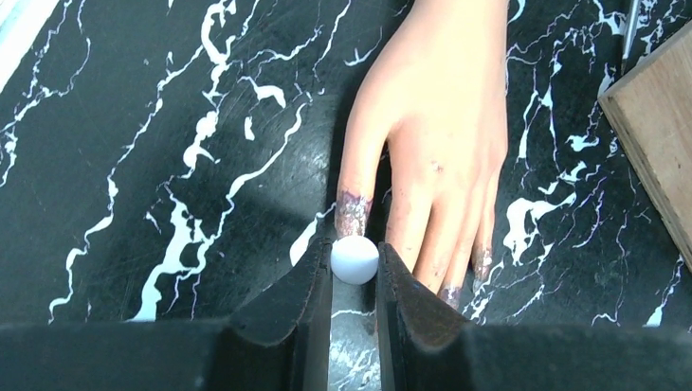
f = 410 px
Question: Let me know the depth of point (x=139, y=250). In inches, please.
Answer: Its depth is about 7.7 inches.

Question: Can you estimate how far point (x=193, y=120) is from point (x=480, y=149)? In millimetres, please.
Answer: Somewhere around 136 millimetres.

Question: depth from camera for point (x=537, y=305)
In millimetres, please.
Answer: Roughly 244 millimetres.

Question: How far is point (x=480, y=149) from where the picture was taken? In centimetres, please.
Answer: 19.1 centimetres or so.

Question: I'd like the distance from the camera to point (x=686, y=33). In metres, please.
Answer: Roughly 0.239 metres.

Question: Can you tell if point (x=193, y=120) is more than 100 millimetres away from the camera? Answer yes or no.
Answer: Yes

